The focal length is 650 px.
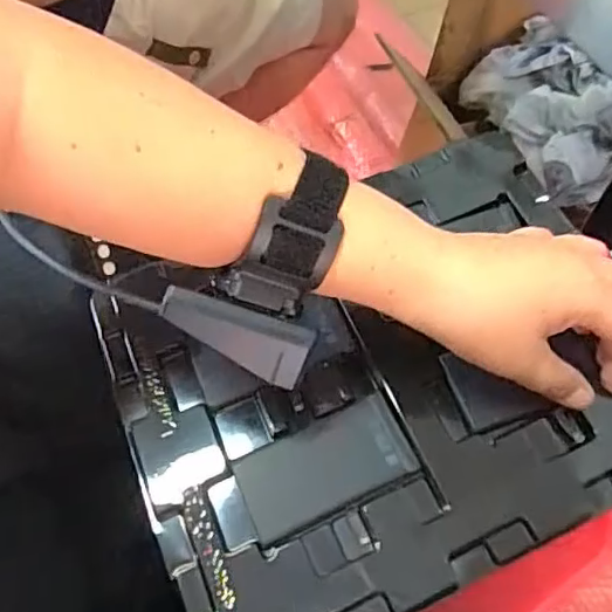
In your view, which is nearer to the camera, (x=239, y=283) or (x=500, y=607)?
(x=239, y=283)

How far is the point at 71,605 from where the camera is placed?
0.33 m

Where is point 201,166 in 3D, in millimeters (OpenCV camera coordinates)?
(-41, -55, 251)

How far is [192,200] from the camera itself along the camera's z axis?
26.0cm

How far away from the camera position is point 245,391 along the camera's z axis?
35.7 centimetres

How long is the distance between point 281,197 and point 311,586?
183mm

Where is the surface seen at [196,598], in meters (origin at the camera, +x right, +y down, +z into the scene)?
(-0.050, 0.133, 0.318)

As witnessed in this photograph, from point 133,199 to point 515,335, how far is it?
178 millimetres

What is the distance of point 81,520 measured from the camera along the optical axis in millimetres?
363

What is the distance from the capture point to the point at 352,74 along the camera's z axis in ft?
4.22

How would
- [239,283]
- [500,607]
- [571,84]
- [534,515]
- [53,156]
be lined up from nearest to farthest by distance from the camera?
1. [53,156]
2. [239,283]
3. [534,515]
4. [500,607]
5. [571,84]

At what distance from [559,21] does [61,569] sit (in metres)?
0.89

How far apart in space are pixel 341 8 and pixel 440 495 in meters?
0.68

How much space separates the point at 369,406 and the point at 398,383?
0.070 ft

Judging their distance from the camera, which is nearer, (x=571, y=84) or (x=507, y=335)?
(x=507, y=335)

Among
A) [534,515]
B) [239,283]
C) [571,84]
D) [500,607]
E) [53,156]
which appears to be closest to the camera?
[53,156]

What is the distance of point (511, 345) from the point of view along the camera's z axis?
0.30 metres

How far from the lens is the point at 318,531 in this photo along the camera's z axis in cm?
33.2

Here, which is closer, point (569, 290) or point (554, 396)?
point (569, 290)

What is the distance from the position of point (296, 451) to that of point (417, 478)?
0.06m

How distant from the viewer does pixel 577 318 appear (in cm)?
30.1

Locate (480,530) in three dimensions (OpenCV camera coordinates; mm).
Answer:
(84, 106, 326)

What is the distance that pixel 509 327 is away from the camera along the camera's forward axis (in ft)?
0.98
